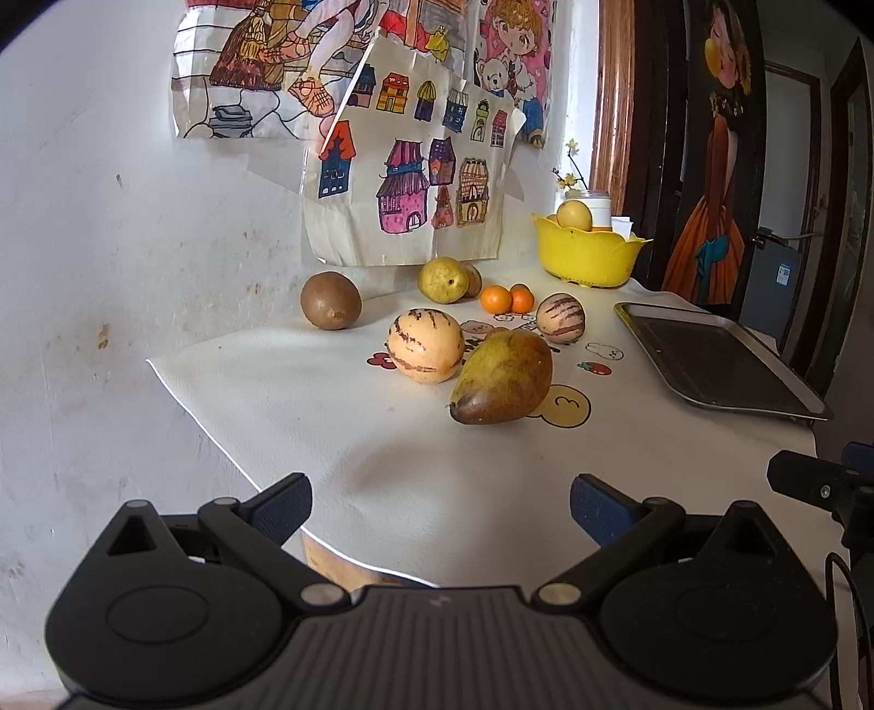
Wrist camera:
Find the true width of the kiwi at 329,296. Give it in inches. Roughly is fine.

2 in

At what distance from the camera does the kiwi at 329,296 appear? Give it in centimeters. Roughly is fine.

34 cm

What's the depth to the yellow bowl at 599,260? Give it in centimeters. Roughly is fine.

59 cm

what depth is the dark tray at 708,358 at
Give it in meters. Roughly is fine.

0.39 m

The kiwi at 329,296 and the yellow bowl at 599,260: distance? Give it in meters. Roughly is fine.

0.45 m

